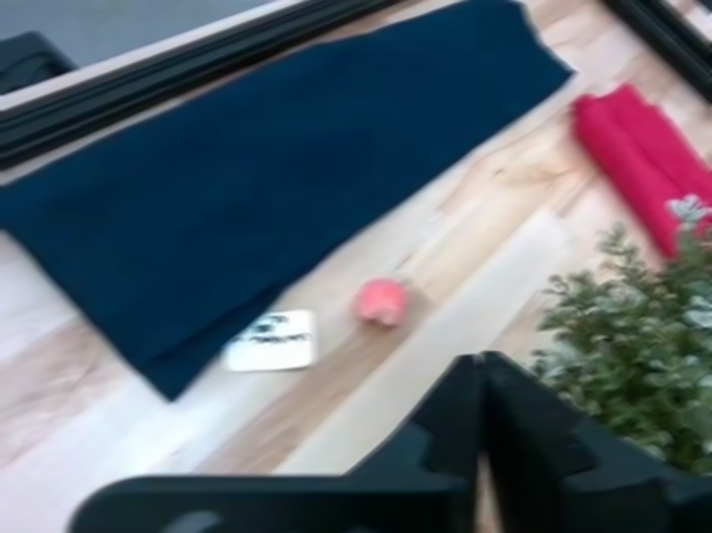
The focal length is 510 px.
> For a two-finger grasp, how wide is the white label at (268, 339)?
About 34 millimeters.
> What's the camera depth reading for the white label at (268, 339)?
That's 294 millimeters.
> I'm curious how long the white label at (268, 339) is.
It comes to about 49 millimeters.
